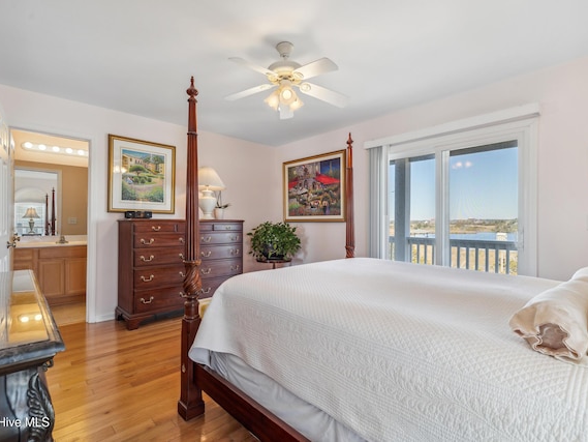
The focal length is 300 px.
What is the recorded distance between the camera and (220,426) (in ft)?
5.53

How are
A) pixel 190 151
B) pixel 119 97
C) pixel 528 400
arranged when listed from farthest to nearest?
pixel 119 97 > pixel 190 151 > pixel 528 400

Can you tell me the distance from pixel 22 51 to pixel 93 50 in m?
0.53

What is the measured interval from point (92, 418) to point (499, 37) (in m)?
3.47

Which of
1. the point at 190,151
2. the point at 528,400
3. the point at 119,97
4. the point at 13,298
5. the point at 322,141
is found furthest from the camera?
the point at 322,141

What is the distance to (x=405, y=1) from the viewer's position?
1.73m

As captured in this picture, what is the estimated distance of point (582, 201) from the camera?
2.36 metres

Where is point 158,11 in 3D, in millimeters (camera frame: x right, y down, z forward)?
(-802, -1235, 1781)

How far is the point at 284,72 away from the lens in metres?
2.07

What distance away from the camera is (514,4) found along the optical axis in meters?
1.77

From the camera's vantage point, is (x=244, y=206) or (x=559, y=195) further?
(x=244, y=206)

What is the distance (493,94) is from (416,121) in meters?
0.70

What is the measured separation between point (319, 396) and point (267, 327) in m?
0.37

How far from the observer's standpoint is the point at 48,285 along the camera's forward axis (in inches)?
152

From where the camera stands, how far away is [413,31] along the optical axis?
2000mm

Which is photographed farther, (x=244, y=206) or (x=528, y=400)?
(x=244, y=206)

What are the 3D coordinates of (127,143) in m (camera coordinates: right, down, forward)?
(-1.91, -0.89, 3.44)

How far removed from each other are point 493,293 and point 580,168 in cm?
175

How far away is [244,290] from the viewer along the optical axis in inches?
62.2

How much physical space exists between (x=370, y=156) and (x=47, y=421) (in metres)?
3.56

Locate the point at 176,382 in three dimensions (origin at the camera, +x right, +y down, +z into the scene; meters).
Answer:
(-0.83, 1.13, 2.12)

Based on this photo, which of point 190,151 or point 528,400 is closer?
point 528,400

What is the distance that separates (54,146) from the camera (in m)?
4.32
